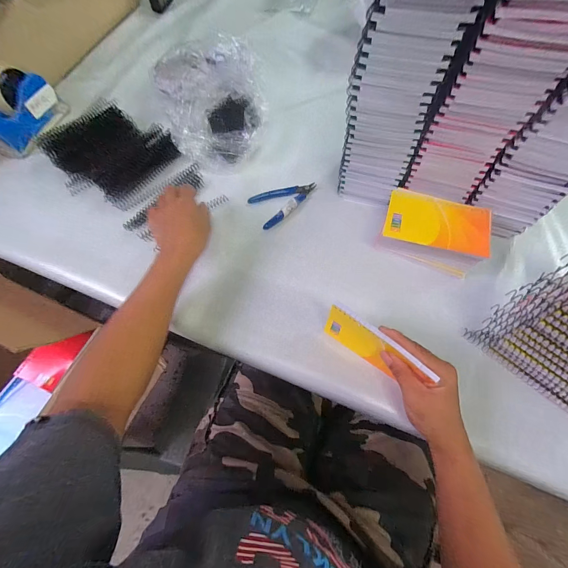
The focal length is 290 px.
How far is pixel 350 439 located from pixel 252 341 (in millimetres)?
248

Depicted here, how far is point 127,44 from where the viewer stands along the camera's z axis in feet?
2.416

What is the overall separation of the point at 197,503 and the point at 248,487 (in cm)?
7.7

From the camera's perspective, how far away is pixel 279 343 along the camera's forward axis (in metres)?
0.395

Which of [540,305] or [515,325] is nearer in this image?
[540,305]

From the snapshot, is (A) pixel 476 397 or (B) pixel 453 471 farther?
(A) pixel 476 397

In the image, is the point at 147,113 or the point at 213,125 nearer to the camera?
the point at 213,125

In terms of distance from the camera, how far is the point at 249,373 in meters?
0.527

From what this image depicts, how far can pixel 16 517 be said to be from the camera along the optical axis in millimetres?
170

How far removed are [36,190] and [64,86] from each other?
30.9 cm

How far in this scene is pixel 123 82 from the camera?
0.688m

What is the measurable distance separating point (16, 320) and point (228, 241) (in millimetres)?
484

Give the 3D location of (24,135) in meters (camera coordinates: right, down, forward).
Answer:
(-0.504, -0.288, 0.562)

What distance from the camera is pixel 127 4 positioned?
0.770 metres

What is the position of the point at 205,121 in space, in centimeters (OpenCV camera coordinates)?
(-14.6, -30.1, 53.6)

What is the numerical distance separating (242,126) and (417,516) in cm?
70.0

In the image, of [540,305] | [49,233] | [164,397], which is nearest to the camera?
[540,305]

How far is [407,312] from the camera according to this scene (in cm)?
40.8

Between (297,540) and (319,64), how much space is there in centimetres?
84.9

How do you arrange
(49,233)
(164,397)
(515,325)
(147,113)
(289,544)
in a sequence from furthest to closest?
(164,397) > (147,113) > (49,233) > (515,325) > (289,544)

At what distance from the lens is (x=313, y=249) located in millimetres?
456

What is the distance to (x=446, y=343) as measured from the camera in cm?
37.8

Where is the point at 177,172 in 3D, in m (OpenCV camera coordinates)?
(-0.198, -0.208, 0.539)
